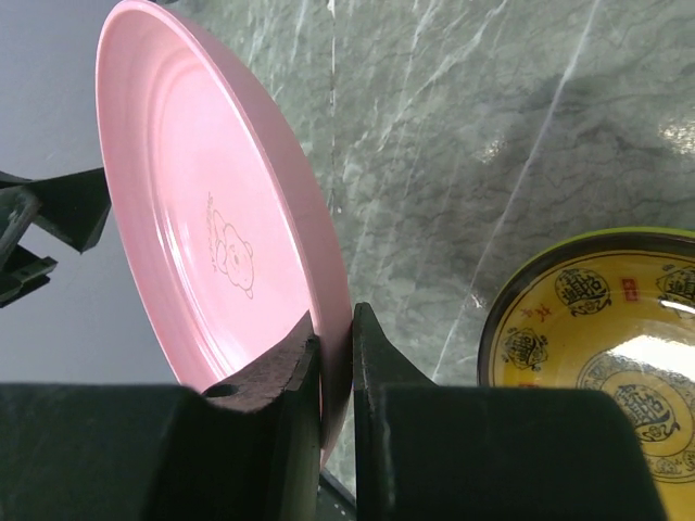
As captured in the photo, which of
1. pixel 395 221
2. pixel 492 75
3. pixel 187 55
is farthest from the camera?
pixel 395 221

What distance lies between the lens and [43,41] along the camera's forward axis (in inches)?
25.31

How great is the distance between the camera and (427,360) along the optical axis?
0.287 metres

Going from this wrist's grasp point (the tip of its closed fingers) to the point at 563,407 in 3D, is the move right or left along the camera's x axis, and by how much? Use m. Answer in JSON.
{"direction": "right", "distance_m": 0.021}

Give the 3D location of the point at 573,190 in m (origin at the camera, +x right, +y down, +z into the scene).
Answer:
(0.101, -0.032, 0.197)

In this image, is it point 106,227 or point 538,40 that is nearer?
point 538,40

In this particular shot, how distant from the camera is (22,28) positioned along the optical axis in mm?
627

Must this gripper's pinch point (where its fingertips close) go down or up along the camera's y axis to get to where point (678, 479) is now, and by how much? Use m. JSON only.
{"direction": "down", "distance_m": 0.068}

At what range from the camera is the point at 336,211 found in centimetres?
35.5

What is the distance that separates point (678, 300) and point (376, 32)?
0.243 metres

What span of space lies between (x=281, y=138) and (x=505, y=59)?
6.35 inches

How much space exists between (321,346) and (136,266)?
0.192 meters

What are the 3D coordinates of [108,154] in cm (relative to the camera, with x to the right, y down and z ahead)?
(-13.1, -5.5, 22.3)

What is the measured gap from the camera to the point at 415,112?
0.886 feet

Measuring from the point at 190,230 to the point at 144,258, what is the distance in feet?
0.156

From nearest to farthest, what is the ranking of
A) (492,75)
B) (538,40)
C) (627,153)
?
(627,153), (538,40), (492,75)

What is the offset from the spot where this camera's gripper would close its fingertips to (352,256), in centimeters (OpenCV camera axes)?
(0.2, -2.0, 19.4)

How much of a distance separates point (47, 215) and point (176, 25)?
0.280 meters

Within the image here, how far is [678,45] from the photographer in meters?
0.160

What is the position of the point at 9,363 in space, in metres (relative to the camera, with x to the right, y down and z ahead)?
(-0.553, 0.167, 0.673)

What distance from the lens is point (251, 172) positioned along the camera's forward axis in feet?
0.516

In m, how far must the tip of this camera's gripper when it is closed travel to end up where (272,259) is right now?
0.037

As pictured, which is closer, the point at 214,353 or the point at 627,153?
the point at 627,153

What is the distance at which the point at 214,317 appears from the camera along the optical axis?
9.27 inches

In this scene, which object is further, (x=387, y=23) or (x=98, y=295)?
(x=98, y=295)

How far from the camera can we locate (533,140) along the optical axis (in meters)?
0.210

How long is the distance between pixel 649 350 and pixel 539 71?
0.135 m
